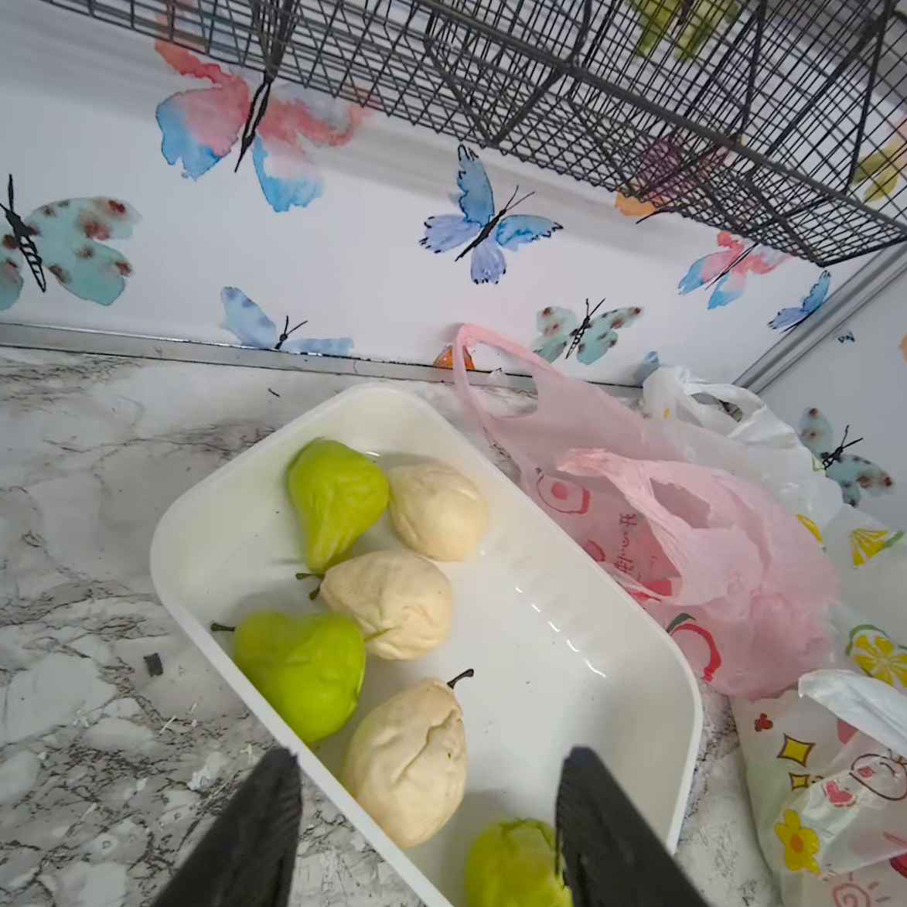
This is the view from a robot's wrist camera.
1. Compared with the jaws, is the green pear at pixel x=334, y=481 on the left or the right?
Left
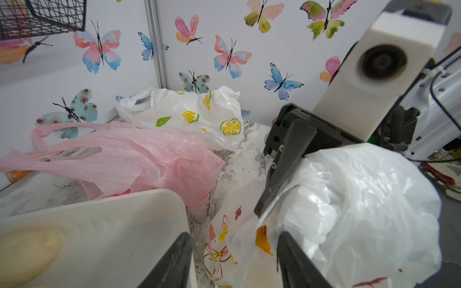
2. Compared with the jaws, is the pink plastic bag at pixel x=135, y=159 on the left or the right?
Left
